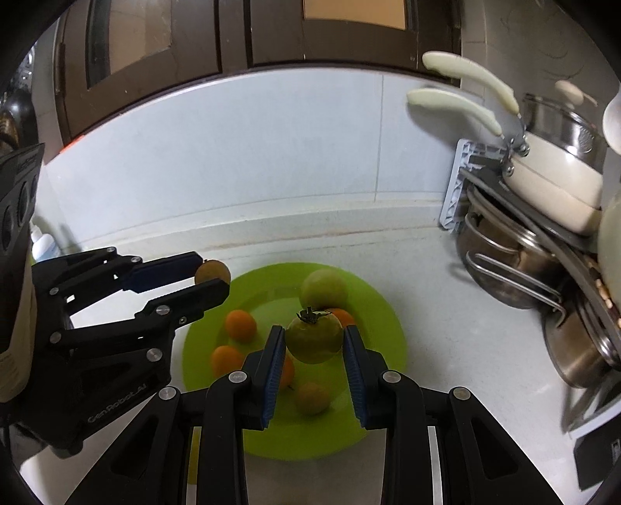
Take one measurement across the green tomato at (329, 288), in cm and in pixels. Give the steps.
True size ~ 4.7 cm
Edges: (300, 288), (346, 288)
Size in the image = 346 - 300 = 46 px
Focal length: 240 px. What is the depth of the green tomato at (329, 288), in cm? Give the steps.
Depth = focal length * true size / size in the image = 240 * 4.7 / 46 = 24.5 cm
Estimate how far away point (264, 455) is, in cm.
14.1
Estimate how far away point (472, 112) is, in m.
0.20
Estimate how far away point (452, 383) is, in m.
0.19
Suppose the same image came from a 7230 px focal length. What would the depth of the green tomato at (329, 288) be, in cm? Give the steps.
Depth = focal length * true size / size in the image = 7230 * 4.7 / 46 = 738.7 cm
